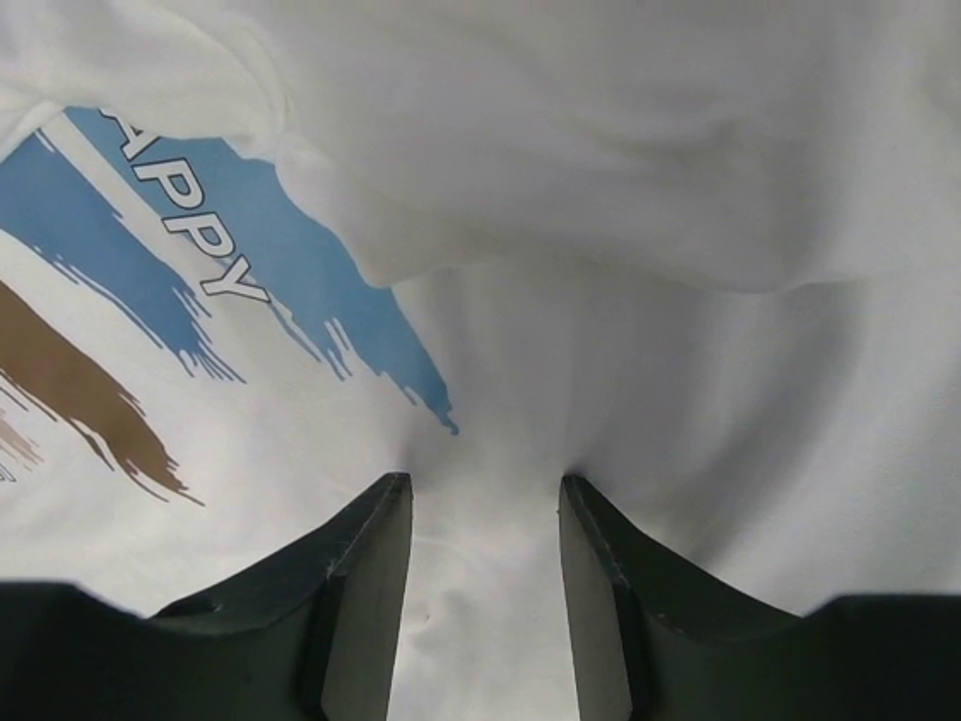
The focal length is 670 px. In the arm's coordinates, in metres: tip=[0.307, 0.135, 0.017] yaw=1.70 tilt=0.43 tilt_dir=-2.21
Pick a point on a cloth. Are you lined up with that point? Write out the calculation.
Cloth: at (182, 375)
Going straight down, the gripper lands at: (489, 477)
Offset right in the picture ~ -0.080 m
Offset up in the picture ~ 0.012 m
Picture right, in the arm's axes = (cos(yaw), sin(yaw)) = (cos(1.70), sin(1.70)) = (-0.129, 0.992)
Picture up, in the arm's axes = (-sin(yaw), cos(yaw)) = (-0.992, -0.129)
Move = offset right * picture right + offset up * picture up = -0.080 * (-0.129, 0.992) + 0.012 * (-0.992, -0.129) = (-0.002, -0.081) m
New position = tip + move = (0.307, 0.135) + (-0.002, -0.081) = (0.305, 0.054) m
Distance to move = sqrt((-0.002)**2 + (-0.081)**2) = 0.081 m
Lined up (within 0.02 m)? 0.081 >= 0.02, so no
